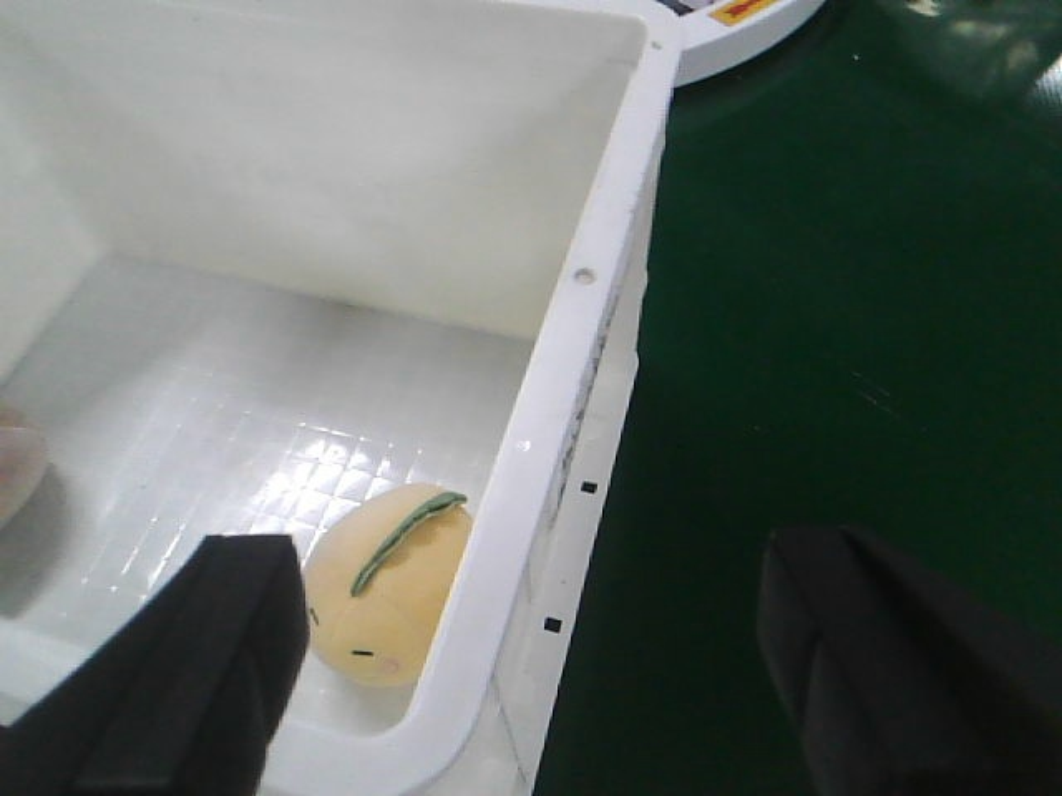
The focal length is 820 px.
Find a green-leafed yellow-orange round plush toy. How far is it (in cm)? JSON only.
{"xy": [390, 581], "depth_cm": 32.6}
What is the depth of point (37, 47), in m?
0.390
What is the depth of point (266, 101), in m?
0.373
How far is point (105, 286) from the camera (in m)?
0.493
